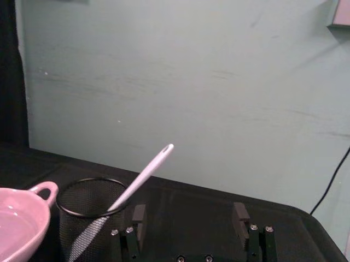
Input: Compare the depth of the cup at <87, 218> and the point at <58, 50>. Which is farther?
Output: The point at <58, 50>, by depth.
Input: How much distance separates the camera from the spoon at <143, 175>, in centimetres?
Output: That's 26.6 cm.
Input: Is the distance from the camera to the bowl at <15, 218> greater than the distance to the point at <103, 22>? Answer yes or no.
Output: No.
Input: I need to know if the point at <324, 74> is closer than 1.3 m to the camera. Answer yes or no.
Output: Yes.
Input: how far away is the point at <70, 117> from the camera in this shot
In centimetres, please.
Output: Somewhere near 89.2 cm.
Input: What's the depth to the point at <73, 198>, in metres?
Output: Roughly 0.285 m from the viewpoint.
